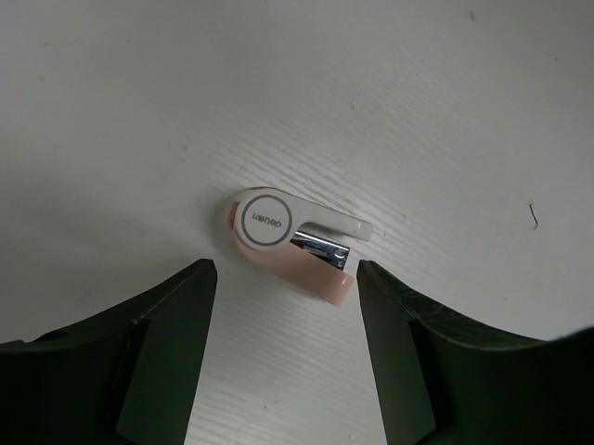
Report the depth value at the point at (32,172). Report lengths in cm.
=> 14.3 cm
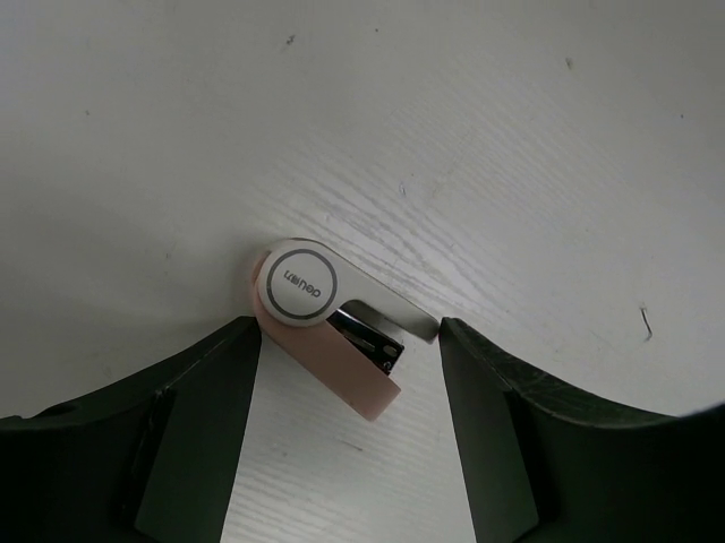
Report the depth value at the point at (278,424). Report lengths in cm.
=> 15.9 cm
